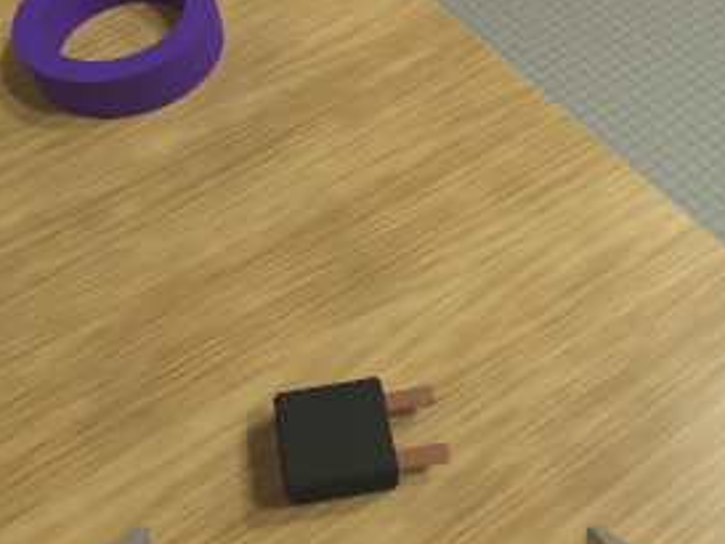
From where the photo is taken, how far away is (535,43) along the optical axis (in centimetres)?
145.5

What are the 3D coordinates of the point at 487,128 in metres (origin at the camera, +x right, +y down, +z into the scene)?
(0.059, -0.067, 0.337)

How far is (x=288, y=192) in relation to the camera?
32.1 centimetres

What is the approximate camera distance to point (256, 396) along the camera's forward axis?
0.874ft

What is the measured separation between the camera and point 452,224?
308mm

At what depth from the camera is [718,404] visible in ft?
0.848

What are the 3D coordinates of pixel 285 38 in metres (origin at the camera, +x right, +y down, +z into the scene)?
(-0.041, -0.125, 0.379)

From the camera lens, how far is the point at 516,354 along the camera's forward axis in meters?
0.272

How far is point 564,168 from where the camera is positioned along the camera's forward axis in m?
0.322

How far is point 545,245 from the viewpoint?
11.80 inches

